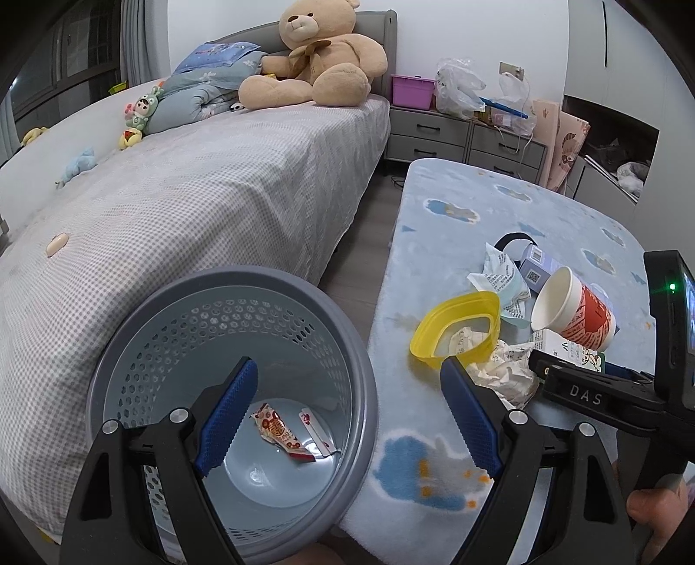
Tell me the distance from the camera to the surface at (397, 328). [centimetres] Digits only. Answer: 22.6
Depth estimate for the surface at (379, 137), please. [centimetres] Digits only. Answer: 106.0
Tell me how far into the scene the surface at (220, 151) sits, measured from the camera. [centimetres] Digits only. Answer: 40.5
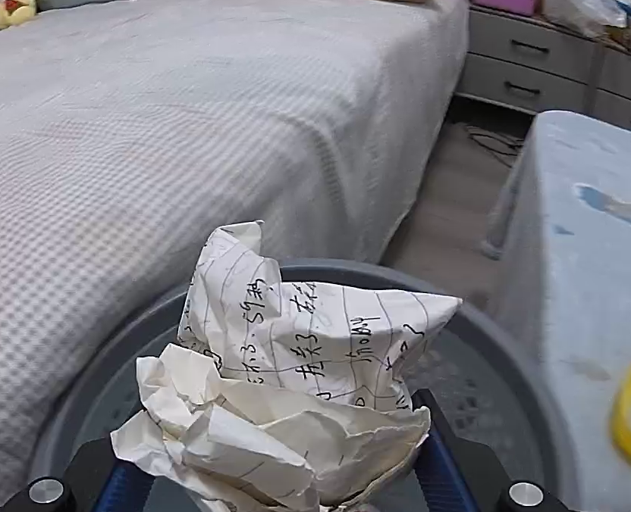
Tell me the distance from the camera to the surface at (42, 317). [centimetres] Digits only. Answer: 19.8
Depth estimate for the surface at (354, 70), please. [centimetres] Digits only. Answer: 50.4
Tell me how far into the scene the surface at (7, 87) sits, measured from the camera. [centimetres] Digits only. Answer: 48.1
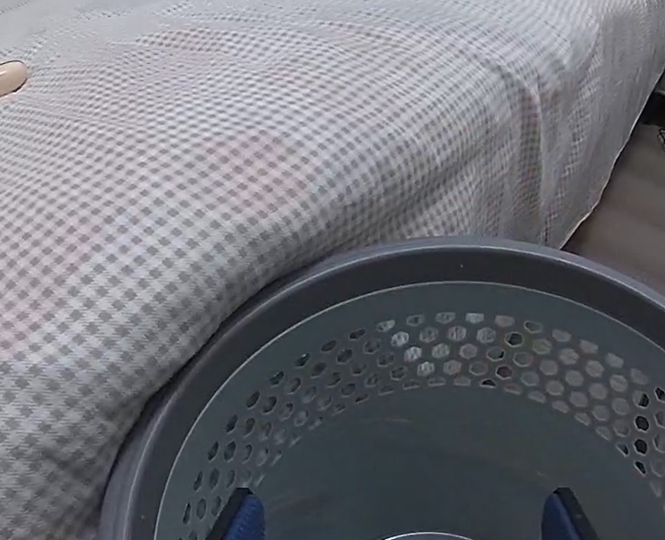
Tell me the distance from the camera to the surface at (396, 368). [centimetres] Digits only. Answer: 27.6
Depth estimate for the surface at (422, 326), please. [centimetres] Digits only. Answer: 26.1
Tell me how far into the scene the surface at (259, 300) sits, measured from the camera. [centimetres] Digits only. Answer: 21.6
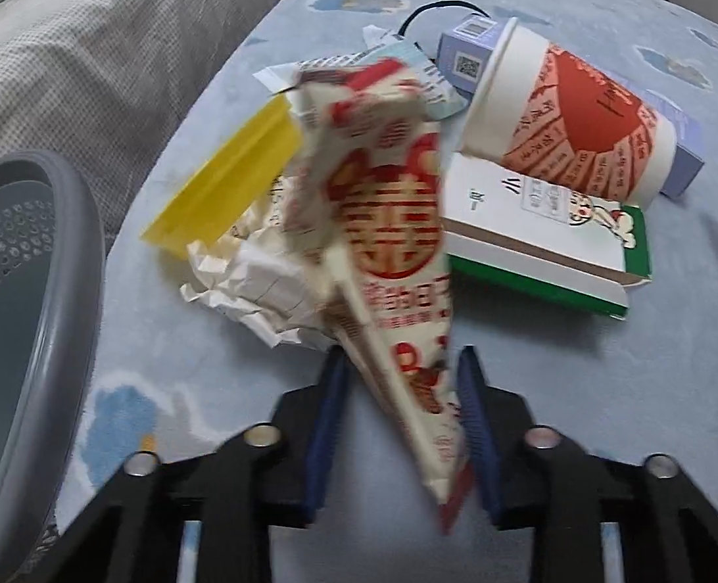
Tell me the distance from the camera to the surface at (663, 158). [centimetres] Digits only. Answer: 11.4
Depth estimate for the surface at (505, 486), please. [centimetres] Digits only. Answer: 6.7
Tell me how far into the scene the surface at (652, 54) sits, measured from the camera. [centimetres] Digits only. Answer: 24.9
